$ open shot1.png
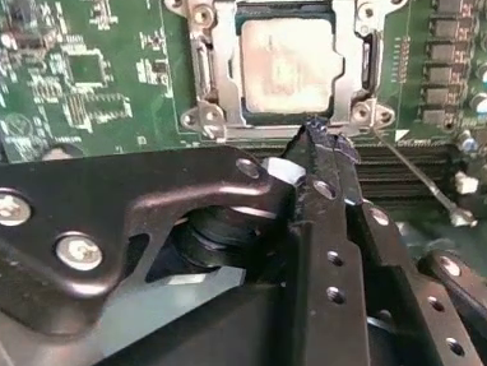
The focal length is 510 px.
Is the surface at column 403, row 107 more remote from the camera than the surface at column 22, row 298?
yes
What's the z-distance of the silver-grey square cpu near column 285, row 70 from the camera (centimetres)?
about 22.2 cm
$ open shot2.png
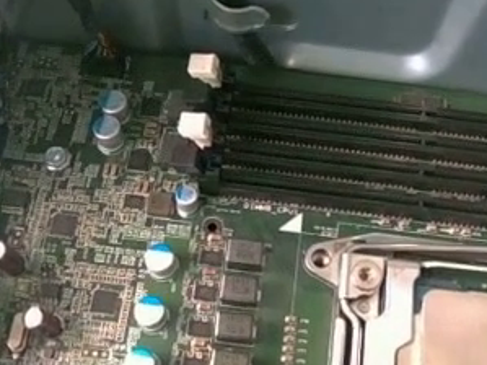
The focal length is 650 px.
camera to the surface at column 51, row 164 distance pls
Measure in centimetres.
about 19.5 cm
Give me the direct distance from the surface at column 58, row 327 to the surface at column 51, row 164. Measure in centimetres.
about 5.0 cm
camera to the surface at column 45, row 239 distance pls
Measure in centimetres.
about 18.7 cm
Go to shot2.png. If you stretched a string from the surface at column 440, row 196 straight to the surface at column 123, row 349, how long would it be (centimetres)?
about 10.2 cm
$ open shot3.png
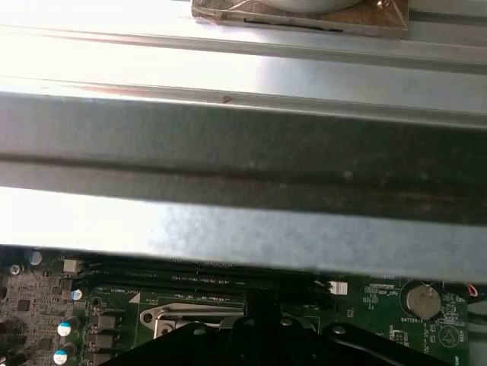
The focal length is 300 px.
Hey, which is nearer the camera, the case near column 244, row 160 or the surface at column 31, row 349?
the case near column 244, row 160
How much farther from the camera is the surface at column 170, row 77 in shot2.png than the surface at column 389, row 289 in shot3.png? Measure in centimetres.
2.9 cm
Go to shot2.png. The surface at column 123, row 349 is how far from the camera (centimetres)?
about 17.5 cm
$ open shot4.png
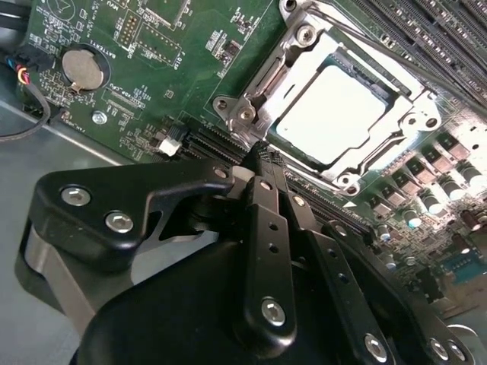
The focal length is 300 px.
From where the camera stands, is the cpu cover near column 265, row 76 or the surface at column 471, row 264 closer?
the cpu cover near column 265, row 76
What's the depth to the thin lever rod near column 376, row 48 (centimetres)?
about 13.5 cm
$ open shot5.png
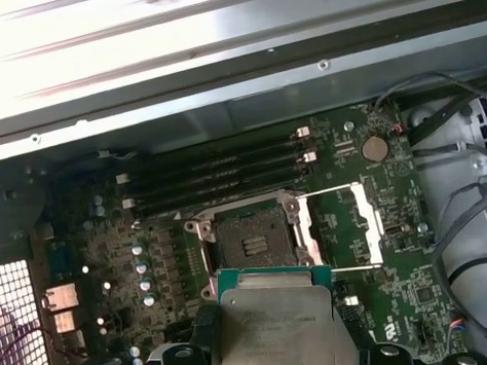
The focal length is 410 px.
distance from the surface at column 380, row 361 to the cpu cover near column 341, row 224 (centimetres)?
about 22.4 cm
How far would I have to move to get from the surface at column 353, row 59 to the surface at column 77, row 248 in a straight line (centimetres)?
about 26.5 cm
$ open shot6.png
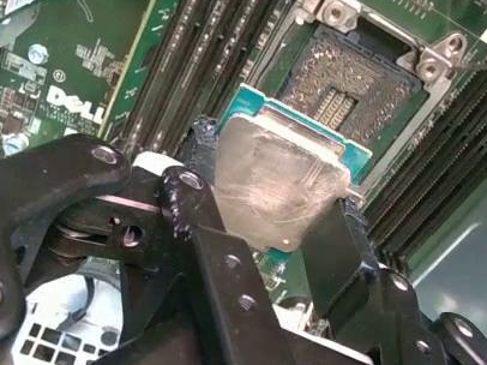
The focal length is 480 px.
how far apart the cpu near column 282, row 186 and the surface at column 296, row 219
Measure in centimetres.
about 1.3 cm
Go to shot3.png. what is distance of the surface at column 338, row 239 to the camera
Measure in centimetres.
about 3.6 cm
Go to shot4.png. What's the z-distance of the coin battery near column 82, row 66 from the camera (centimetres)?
about 14.5 cm
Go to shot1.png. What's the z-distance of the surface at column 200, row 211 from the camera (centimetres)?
about 10.7 cm
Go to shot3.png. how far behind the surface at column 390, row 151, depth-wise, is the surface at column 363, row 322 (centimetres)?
about 14.2 cm
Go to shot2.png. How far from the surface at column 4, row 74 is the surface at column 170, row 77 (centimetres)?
about 5.2 cm
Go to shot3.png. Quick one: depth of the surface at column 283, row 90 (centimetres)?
about 22.1 cm
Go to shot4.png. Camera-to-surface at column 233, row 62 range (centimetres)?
about 14.5 cm
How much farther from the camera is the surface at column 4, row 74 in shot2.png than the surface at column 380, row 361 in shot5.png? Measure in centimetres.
9.9 cm
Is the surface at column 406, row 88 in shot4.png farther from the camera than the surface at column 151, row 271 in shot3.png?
no
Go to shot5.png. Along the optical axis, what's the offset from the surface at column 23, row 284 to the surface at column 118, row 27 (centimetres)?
about 7.5 cm
